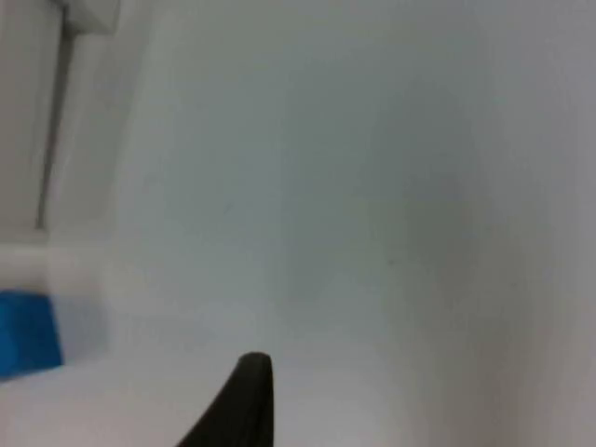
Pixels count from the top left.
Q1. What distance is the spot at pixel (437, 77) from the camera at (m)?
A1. 0.373 meters

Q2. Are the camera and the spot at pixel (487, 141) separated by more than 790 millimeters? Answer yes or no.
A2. no

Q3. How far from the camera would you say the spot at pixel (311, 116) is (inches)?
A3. 14.9 inches

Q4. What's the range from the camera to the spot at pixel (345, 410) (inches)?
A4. 13.5 inches

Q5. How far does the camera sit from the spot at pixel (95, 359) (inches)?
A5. 14.6 inches

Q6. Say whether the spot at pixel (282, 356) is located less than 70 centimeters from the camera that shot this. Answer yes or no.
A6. yes

